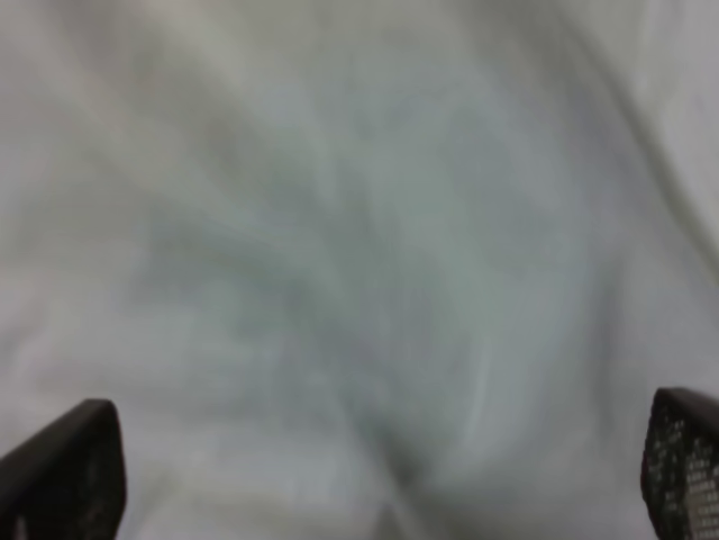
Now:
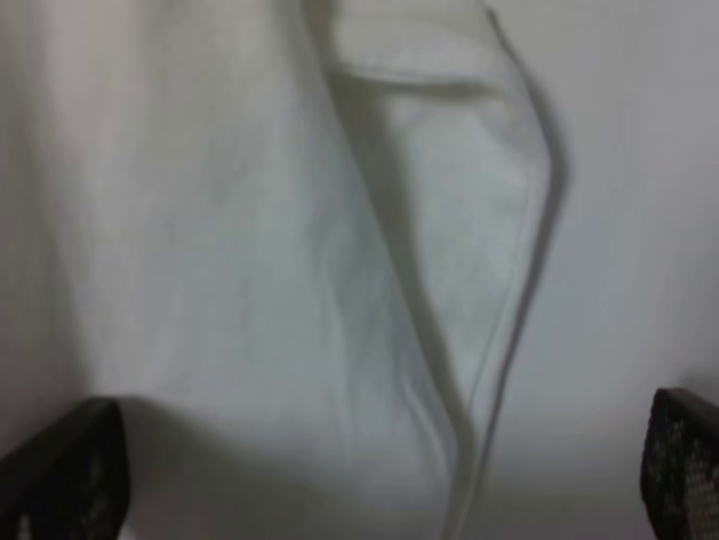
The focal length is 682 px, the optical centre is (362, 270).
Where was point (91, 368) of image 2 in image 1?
out of view
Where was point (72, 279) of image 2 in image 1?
out of view
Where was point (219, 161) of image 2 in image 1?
out of view
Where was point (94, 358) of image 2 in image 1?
out of view
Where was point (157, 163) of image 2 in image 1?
out of view
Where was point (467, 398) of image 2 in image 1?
out of view
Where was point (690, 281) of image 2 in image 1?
out of view
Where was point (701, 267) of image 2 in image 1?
out of view
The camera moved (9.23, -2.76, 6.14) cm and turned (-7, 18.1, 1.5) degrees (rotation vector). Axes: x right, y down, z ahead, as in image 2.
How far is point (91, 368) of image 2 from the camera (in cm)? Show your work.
Same point in image 1: out of view, so can't triangulate
Depth by eye: about 12.5 cm
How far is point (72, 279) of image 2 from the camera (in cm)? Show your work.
Same point in image 1: out of view, so can't triangulate
Depth by eye: about 12.5 cm
